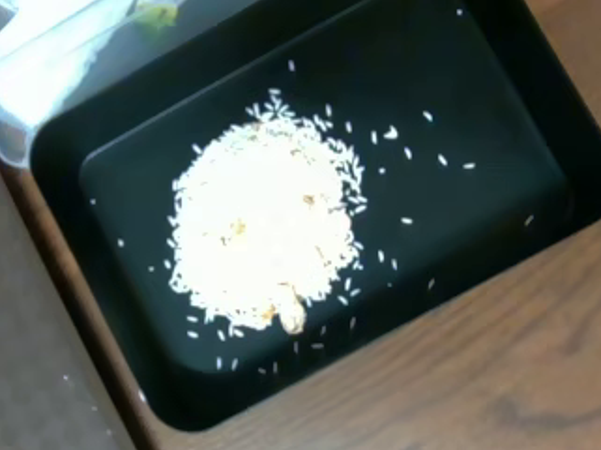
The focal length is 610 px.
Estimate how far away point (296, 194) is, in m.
0.350
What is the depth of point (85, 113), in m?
0.342
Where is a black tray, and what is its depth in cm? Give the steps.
Position in the image: (409, 40)
Endpoints: (93, 290), (547, 46)
Apparent size = √((547 − 93)² + (290 − 46)²) = 515 px
Physical size ≈ 27.5 cm
Distance = focal length × physical size ÷ apparent size = 610 × 27.5 ÷ 515 = 32.6 cm
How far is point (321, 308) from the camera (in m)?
0.346
